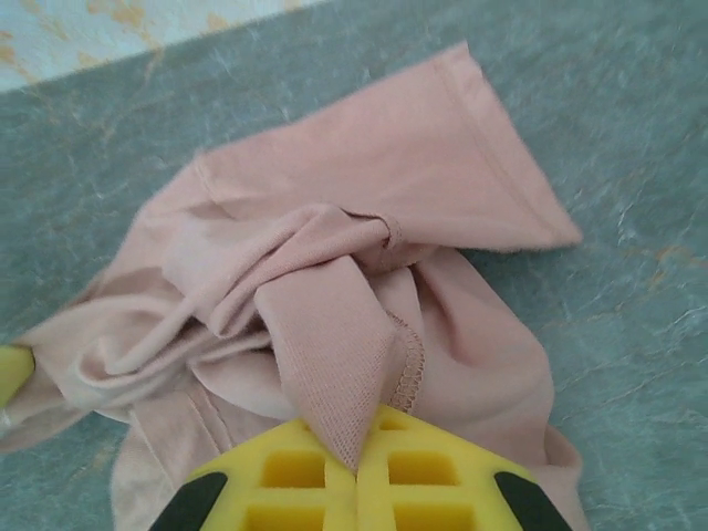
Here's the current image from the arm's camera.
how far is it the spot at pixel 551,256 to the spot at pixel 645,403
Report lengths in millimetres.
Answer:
88 mm
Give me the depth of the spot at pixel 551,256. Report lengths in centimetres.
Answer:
25 cm
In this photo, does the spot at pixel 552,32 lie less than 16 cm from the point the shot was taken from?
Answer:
no
